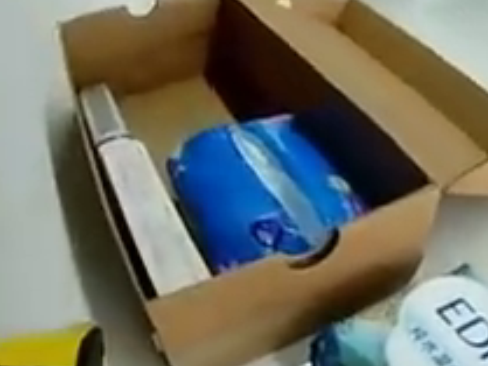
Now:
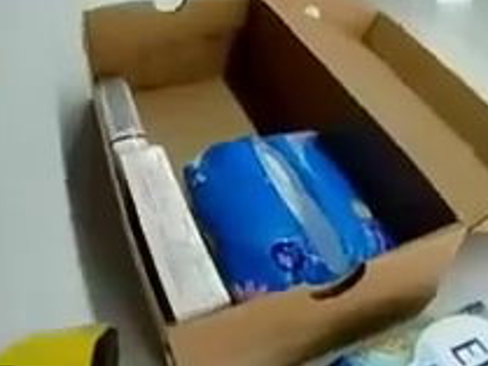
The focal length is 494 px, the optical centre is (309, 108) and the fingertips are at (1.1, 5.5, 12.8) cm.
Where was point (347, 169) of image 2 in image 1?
[323, 146]
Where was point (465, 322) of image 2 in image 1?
[451, 284]
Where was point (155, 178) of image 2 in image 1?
[136, 171]
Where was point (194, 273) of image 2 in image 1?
[177, 256]
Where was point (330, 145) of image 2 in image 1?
[305, 126]
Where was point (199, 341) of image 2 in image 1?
[182, 316]
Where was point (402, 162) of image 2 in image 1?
[376, 134]
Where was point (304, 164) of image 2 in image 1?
[281, 145]
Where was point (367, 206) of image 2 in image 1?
[344, 179]
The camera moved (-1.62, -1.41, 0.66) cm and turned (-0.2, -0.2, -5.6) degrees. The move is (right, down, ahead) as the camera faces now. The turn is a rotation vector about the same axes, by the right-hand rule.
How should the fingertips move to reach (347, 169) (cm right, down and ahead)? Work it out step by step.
In image 1: (323, 146)
Lens distortion: small
Corrected for the turn = (323, 146) rotated by (0.2, 0.2, 5.6) degrees = (321, 146)
Disparity in x = 321 - 347 = -26 px
Pixels from centre = 321 - 309 = 12 px
Depth = (focal length · move right - pixels from centre · move ahead) / disparity = (494 · (-1.62) - 12 · 0.66) / (-26) = (-800.28 - 7.92) / (-26) = -808.2 / (-26) = 31.1 cm
Right of the camera = (x - centre x) · depth / focal length = (347 - 309) · 31.1 / 494 = 2.4 cm
Down from the camera = (y - centre y) · depth / focal length = (169 - 108) · 31.1 / 494 = 3.8 cm
Offset = (right, down, depth) - fingertips = (2.4, 3.8, 31.1) - (1.1, 5.5, 12.8) = (1.3, -1.7, 18.3) cm
Is that point where the fingertips would close? no
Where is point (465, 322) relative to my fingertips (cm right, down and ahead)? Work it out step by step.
In image 1: (451, 284)
Lens distortion: too large to triangulate
Estimated depth ≈ 22.0 cm
Right of the camera ≈ 7.8 cm
Down from the camera ≈ 10.7 cm
Offset = (right, down, depth) - fingertips = (7.8, 10.7, 22.0) - (1.1, 5.5, 12.8) = (6.7, 5.2, 9.2) cm
Is that point where the fingertips would close? no
